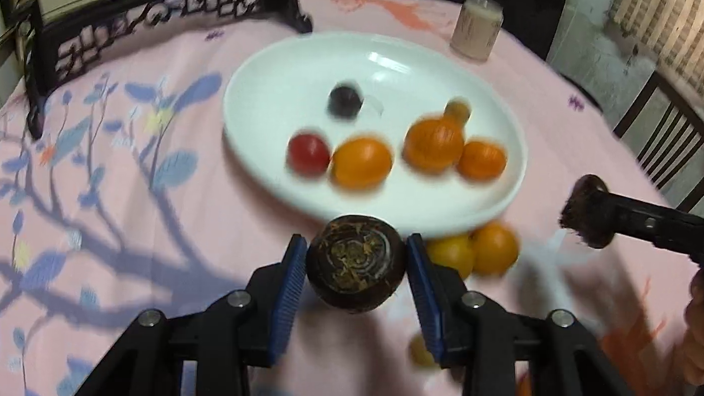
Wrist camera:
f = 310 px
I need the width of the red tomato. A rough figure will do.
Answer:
~3 cm
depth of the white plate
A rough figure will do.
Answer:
~26 cm
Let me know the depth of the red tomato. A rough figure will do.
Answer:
~20 cm
